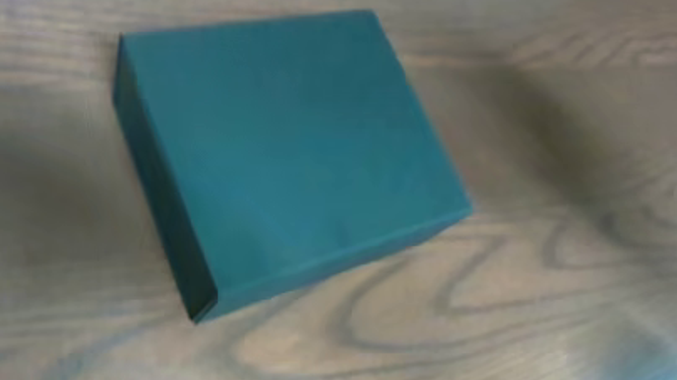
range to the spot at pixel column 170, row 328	35.7 centimeters.
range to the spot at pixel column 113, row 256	36.0 centimeters.
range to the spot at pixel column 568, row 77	66.1 centimeters.
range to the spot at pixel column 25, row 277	33.2 centimeters.
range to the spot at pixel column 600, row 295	54.1 centimeters.
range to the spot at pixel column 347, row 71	40.4 centimeters.
